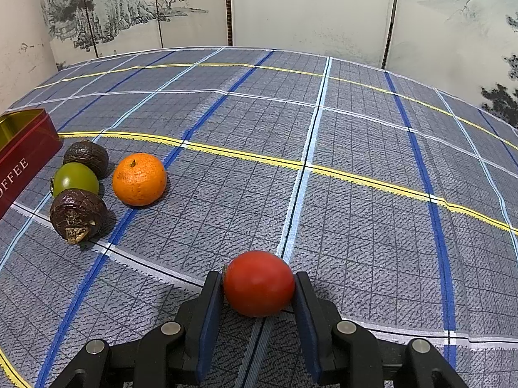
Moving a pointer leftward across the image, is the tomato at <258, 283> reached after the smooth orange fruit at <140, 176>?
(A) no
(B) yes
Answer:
(A)
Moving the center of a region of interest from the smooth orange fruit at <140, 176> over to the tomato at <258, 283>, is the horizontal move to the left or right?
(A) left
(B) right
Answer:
(B)
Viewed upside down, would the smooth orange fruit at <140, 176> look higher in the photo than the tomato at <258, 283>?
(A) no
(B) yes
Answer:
(A)
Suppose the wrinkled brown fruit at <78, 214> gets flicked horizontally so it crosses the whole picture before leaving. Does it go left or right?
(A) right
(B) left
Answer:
(A)
